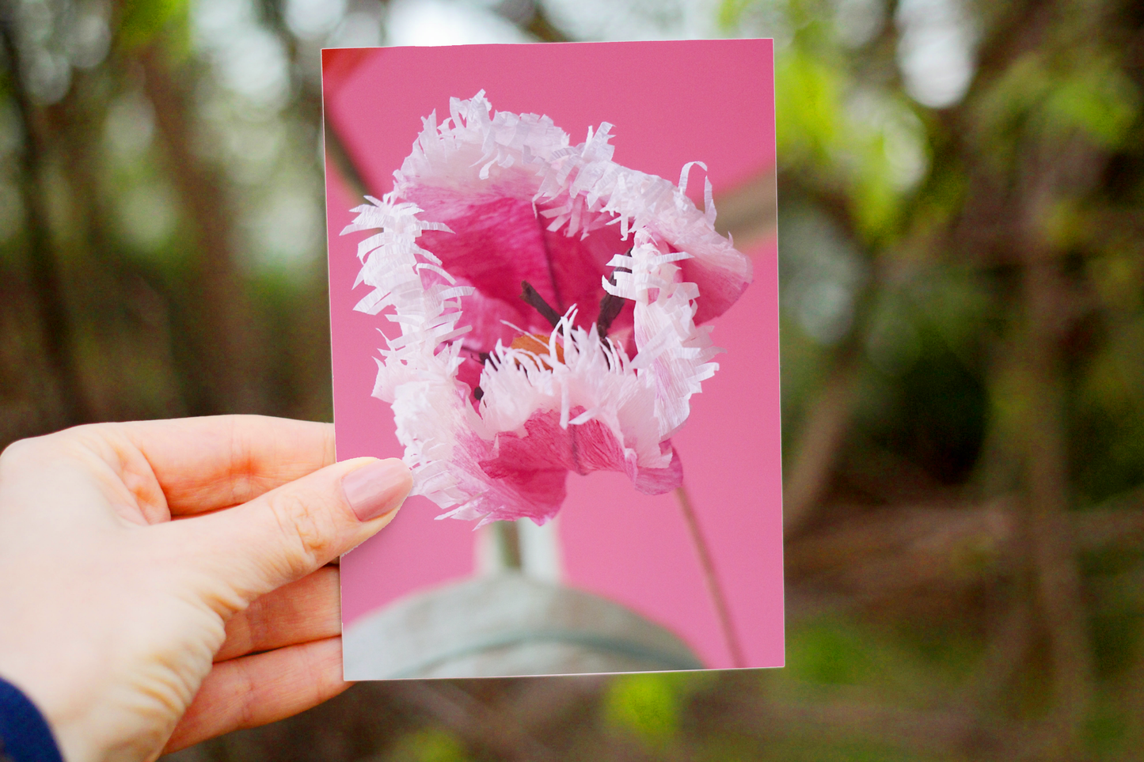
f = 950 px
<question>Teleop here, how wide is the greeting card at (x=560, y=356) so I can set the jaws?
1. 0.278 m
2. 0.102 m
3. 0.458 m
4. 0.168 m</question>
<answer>2.</answer>
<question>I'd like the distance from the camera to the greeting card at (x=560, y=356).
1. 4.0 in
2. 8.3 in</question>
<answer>2.</answer>
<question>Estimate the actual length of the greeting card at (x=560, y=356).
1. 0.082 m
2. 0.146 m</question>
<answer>2.</answer>
